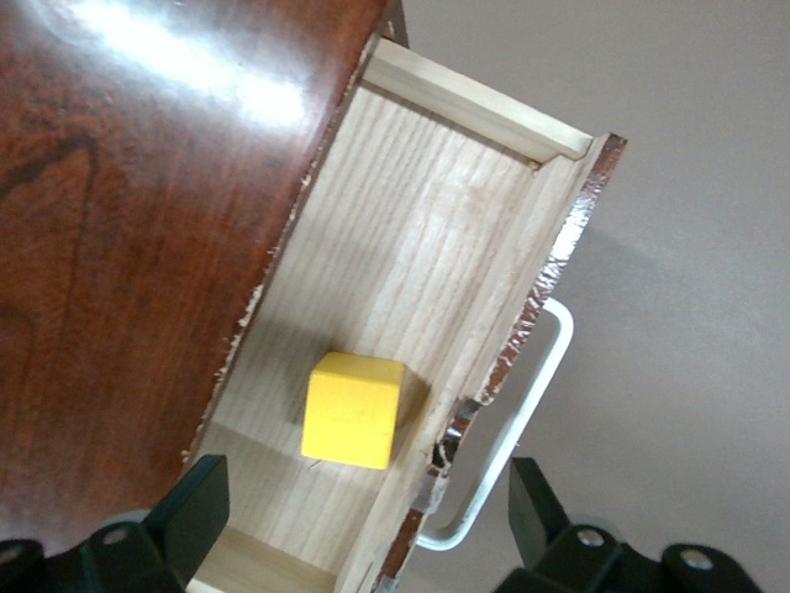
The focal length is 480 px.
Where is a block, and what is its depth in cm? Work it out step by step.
Location: (354, 409)
Edges: (341, 463), (360, 356)
Apparent size = √((360 - 341)² + (463 - 356)²) = 109 px
True size ≈ 6.2 cm
Depth = focal length × true size / apparent size = 480 × 6.2 / 109 = 27.3 cm
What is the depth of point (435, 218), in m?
0.29
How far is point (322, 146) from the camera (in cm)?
20.5
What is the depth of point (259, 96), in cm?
20.4
